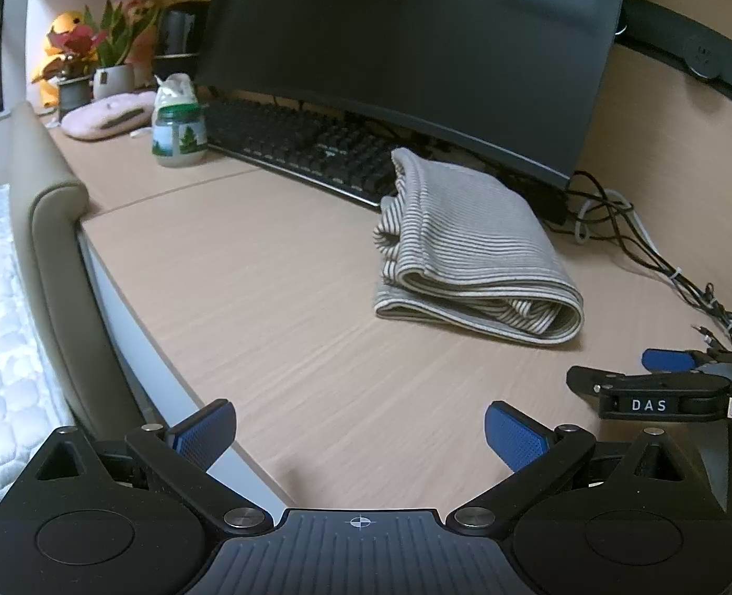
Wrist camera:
Query: Estimate the distance between the camera and the spot at pixel [340, 91]. In cm, please.
Result: It's 48.5 cm away.
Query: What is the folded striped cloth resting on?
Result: the wooden desk
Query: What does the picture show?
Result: A robot gripper faces a light wooden desk holding a folded striped cloth, a keyboard, a monitor and some small items and plants.
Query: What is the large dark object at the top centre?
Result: a monitor
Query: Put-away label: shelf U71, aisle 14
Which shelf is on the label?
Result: U71
Query: Estimate how far the grey-and-black striped garment located at [468, 246] lies from the wooden desk located at [306, 330] in the physical scene. In cm, please.
Result: 13.7 cm
Query: At what distance from the camera does the grey-and-black striped garment located at [468, 246] appear? In cm, please.
Result: About 29.3 cm.
